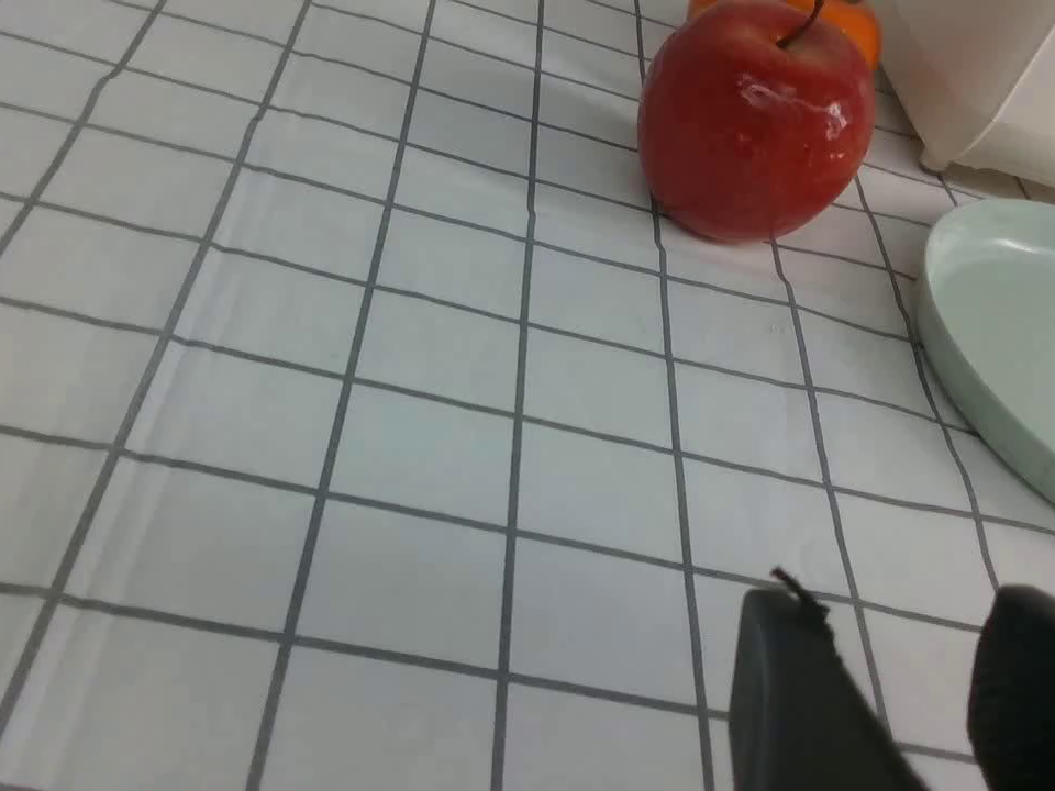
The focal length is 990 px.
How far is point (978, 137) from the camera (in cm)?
40.5
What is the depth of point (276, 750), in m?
0.187
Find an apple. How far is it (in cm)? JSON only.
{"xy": [752, 122], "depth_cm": 30.8}
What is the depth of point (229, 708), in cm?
19.0
